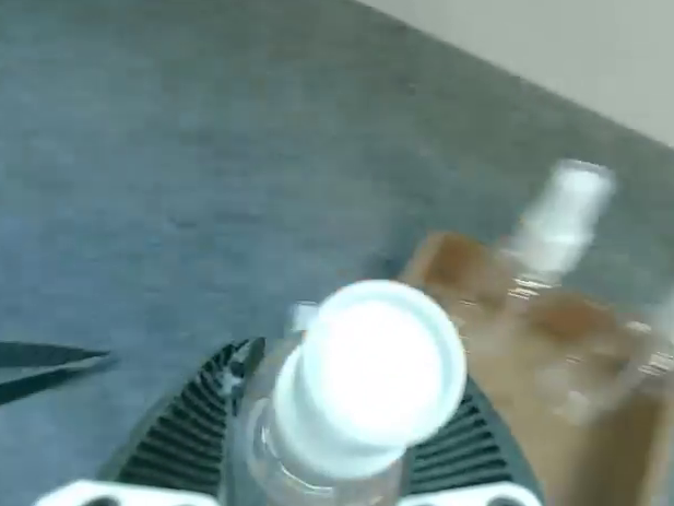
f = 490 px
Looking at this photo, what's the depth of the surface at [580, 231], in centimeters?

Looks like 18.3 centimeters.

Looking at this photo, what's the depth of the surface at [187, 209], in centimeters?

Looks like 33.1 centimeters.

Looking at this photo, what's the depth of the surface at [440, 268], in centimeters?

Looks like 30.9 centimeters.

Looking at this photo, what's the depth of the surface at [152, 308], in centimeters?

Looks like 29.7 centimeters.

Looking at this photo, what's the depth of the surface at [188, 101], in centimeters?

Looks like 37.7 centimeters.

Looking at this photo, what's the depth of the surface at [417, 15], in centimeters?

Looks like 42.1 centimeters.

